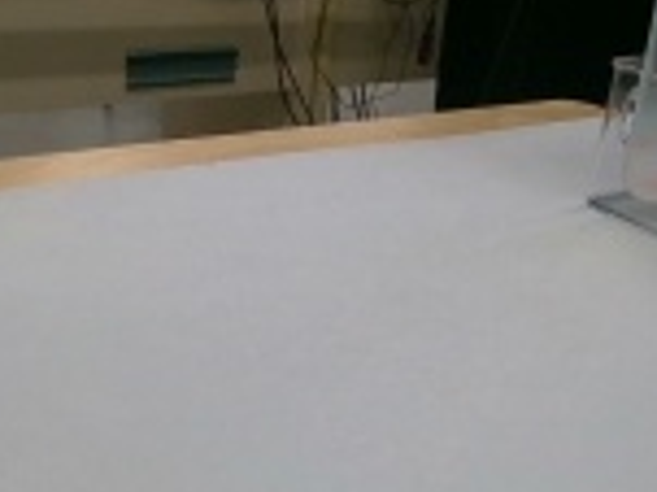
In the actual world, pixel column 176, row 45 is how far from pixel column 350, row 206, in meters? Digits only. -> 1.188
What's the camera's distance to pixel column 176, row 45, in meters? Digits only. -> 1.568
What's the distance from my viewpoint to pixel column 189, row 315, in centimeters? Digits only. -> 33.9
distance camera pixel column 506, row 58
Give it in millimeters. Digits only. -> 1488
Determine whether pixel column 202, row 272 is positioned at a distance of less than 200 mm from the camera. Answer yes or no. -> No
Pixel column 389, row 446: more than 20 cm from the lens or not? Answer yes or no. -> Yes
